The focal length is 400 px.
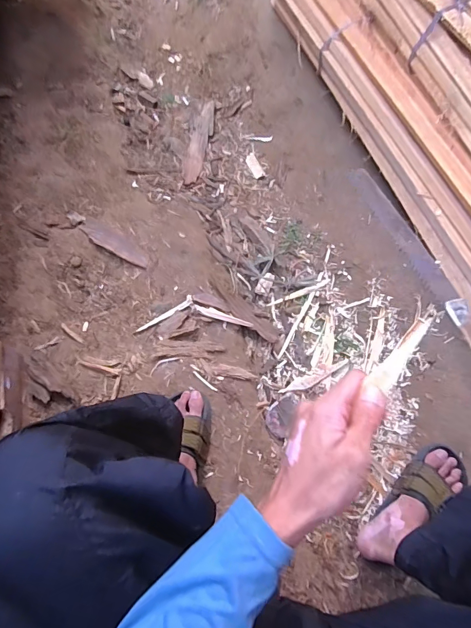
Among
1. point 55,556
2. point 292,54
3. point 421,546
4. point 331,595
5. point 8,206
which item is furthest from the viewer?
point 292,54

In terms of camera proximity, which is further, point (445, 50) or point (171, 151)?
point (171, 151)

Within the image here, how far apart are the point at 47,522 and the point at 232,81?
122.2 cm

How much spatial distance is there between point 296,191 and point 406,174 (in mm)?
311

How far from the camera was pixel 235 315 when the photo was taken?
2.802ft

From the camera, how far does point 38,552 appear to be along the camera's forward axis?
274mm

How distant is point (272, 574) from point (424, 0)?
39.55 inches

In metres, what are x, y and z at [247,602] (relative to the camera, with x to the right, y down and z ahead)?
(0.009, 0.219, 0.293)

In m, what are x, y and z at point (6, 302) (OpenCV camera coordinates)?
(-0.478, -0.021, 0.843)

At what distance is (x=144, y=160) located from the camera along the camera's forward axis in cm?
109.2

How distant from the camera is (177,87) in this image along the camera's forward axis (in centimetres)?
120.3

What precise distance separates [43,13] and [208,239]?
0.825 meters

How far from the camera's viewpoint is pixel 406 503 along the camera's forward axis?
0.693 metres

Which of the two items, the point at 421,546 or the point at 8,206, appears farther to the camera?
the point at 8,206

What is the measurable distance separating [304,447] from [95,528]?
168 mm

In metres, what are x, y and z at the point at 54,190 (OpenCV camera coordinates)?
(-0.441, -0.296, 0.993)

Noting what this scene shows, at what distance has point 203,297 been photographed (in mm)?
853

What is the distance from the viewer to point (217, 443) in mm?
764

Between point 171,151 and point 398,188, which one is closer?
point 398,188

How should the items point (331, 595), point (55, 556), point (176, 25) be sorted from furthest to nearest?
point (176, 25) → point (331, 595) → point (55, 556)

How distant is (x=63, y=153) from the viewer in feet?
3.420

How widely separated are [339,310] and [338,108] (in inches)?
18.94

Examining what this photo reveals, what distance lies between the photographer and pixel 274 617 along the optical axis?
44.4 cm
